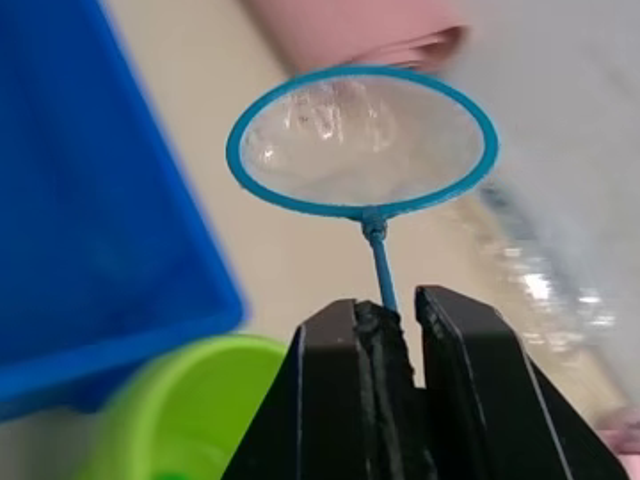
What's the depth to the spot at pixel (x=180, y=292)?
0.282m.
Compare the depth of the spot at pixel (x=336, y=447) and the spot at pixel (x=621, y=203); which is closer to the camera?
The spot at pixel (x=336, y=447).
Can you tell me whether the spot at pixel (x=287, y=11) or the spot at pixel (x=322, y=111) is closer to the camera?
The spot at pixel (x=322, y=111).
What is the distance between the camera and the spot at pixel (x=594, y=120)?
0.660m.
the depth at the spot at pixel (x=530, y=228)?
0.679m.
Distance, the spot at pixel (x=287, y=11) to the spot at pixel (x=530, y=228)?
0.308m.
